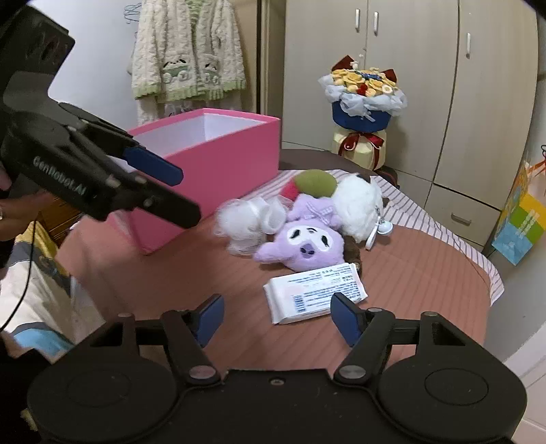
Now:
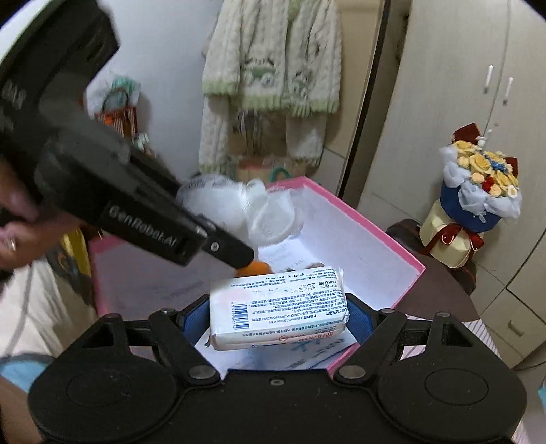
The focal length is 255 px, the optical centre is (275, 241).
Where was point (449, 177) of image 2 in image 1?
[328, 95]
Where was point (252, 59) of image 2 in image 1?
[167, 63]
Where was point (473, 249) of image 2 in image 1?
[377, 148]
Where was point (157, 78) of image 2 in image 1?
[94, 101]
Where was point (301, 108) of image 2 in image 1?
[215, 92]
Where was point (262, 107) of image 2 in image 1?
[182, 97]
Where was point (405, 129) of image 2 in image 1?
[301, 82]
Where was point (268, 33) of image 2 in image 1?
[177, 39]
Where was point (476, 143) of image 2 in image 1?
[351, 68]
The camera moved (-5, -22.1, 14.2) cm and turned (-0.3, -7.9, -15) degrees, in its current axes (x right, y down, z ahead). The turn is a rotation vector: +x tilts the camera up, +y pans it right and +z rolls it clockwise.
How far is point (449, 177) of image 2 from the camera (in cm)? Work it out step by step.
In image 1: (328, 95)
Lens distortion: too large to triangulate
Depth by eye ≈ 48.4 cm
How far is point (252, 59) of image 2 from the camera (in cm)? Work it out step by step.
In image 1: (167, 63)
Lens distortion: too large to triangulate
Depth by eye ≈ 71.0 cm
